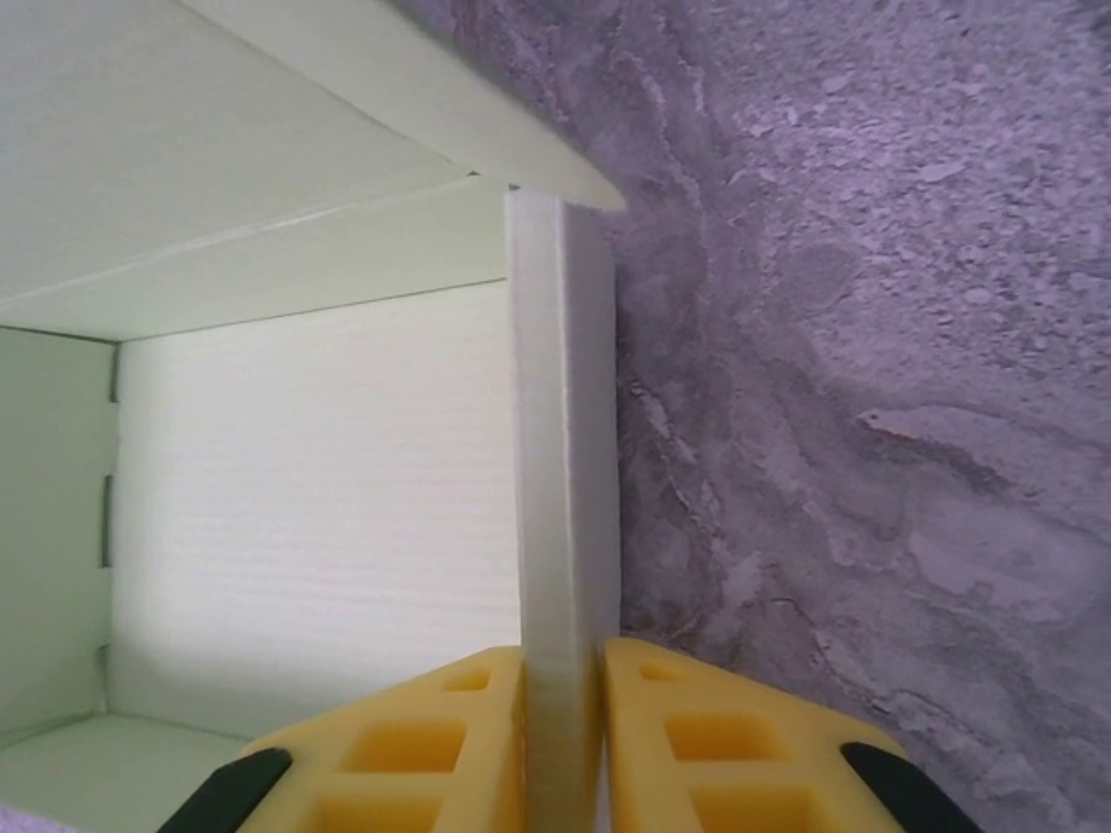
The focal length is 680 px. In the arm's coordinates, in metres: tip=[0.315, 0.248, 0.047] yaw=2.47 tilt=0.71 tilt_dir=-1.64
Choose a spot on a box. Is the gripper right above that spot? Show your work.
Box: at (313, 504)
Going straight down, the gripper lands at: (565, 673)
Offset right in the image ≈ -0.073 m
Offset up in the image ≈ 0.024 m
Image right, in the arm's axes = (cos(yaw), sin(yaw)) = (cos(2.47), sin(2.47)) = (-0.783, 0.622)
Image up, in the arm's axes = (-sin(yaw), cos(yaw)) = (-0.622, -0.783)
Move = offset right · image right + offset up · image up = -0.073 · (-0.783, 0.622) + 0.024 · (-0.622, -0.783) = (0.042, -0.064) m
Target = tip + move = (0.315, 0.248) + (0.042, -0.064) = (0.357, 0.184) m
Distance to move = √(0.042² + (-0.064)²) = 0.077 m
Lined up (within 0.02 m)? 0.077 ≥ 0.02, so no
